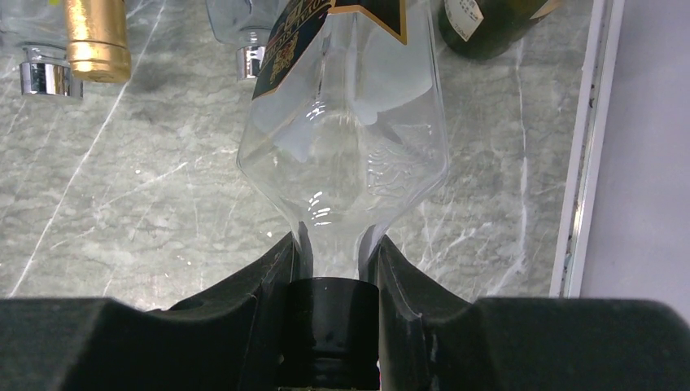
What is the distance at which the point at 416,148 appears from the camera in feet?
0.426

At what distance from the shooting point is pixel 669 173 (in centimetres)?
27.1

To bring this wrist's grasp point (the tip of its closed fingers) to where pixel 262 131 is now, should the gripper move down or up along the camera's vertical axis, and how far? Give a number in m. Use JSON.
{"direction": "up", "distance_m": 0.042}

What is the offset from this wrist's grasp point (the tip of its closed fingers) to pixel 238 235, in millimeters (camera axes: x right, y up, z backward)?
(-97, -19, -172)

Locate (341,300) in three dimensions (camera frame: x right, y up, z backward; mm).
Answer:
(-3, -32, -105)

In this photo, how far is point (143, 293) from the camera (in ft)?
1.063

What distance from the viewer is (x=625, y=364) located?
0.098ft

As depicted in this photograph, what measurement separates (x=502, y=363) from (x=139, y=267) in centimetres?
36.4

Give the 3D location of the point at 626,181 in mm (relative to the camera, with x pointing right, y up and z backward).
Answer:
(234, 11, -298)

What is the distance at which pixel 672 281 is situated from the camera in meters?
0.251

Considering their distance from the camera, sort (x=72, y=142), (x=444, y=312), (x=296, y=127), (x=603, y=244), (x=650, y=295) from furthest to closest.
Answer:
(x=72, y=142)
(x=603, y=244)
(x=650, y=295)
(x=296, y=127)
(x=444, y=312)

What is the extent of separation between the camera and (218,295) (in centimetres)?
7.9

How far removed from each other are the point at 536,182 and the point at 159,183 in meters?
0.342

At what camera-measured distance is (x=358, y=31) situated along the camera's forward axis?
0.129 meters

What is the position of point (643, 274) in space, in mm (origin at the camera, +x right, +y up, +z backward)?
(227, -62, -271)

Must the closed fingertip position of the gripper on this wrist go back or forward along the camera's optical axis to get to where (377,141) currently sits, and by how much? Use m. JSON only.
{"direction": "back", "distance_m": 0.027}

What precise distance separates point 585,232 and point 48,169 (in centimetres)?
49.3

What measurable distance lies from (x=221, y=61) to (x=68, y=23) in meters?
0.142

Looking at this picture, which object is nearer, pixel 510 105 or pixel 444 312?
pixel 444 312

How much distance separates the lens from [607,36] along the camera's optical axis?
1.041 feet

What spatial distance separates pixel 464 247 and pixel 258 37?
23.8 cm

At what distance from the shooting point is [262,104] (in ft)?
0.458

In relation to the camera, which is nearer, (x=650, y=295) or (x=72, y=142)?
(x=650, y=295)

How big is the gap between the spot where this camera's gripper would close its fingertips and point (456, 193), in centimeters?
19.6

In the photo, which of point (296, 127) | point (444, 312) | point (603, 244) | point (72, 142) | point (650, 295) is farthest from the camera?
point (72, 142)

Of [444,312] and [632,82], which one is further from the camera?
[632,82]

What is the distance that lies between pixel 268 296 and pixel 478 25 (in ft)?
0.795
